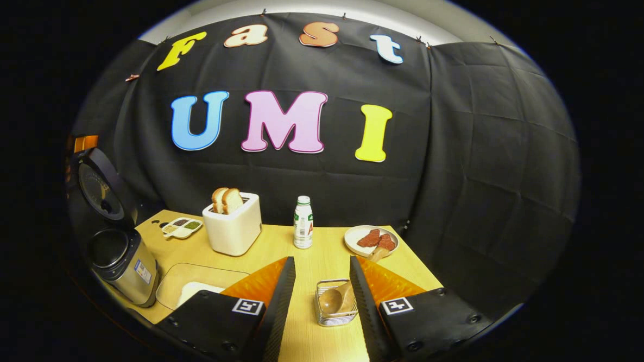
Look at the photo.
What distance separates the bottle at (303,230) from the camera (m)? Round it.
0.53 m
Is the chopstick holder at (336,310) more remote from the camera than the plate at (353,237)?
Nope
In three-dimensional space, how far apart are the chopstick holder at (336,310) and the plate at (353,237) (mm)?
401 mm
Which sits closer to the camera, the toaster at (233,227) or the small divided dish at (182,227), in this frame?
The toaster
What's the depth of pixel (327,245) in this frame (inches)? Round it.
23 in
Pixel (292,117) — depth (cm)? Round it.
70 cm
